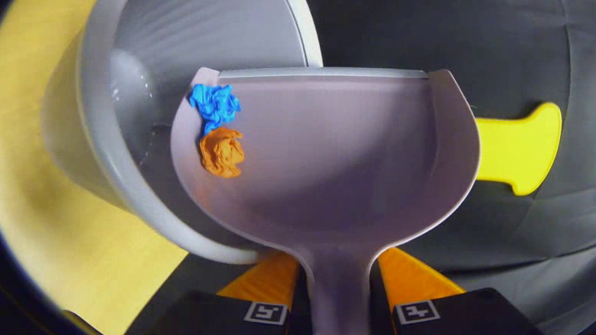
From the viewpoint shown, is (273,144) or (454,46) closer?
(273,144)

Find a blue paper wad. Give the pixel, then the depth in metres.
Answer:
(214, 104), 0.159 metres

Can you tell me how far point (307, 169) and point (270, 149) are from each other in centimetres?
3.0

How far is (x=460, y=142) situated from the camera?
0.135 metres

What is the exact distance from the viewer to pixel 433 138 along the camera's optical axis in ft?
0.508

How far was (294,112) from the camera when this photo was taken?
0.174m

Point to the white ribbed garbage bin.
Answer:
(192,35)

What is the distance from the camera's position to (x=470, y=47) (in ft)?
0.713

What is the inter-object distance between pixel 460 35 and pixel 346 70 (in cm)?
19.8

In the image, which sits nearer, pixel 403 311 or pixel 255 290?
pixel 403 311

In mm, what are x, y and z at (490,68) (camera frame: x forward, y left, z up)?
(218, -246, 138)

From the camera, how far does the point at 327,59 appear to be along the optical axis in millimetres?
308

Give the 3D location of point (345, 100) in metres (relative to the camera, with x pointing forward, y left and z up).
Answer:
(0.171, -0.034, 0.056)

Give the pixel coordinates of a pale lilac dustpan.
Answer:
(338, 157)

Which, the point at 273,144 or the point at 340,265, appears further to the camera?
the point at 273,144

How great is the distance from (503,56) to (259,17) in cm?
30.1

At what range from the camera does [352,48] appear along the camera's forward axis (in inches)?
11.24

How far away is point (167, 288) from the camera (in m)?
0.372

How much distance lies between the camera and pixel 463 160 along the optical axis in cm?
12.7

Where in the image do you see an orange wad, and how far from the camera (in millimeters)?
(222, 151), 155 millimeters

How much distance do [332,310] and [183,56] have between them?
0.757ft
